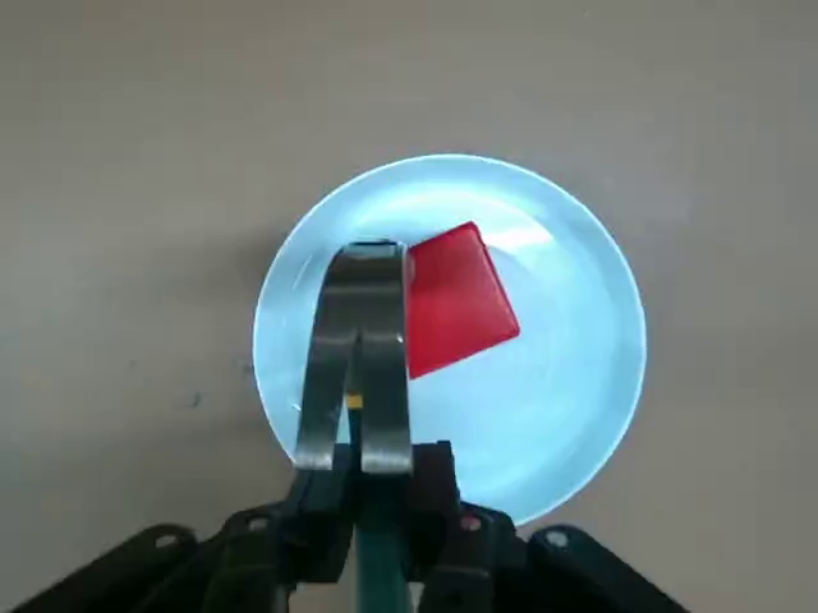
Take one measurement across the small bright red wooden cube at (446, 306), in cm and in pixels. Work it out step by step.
Physical span: about 4.8 cm
Edge pixels: (420, 244), (468, 356)
Span in pixels = sqrt((468 - 420)^2 + (356 - 244)^2) = 122 px
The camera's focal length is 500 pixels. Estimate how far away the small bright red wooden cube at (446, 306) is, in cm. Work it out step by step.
Distance = focal length * physical span / span in pixels = 500 * 4.8 / 122 = 19.7 cm
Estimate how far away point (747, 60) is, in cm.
22.7
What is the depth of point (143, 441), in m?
0.26
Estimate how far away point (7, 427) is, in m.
0.27
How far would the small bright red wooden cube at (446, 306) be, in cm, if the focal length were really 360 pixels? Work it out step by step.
Distance = focal length * physical span / span in pixels = 360 * 4.8 / 122 = 14.2 cm
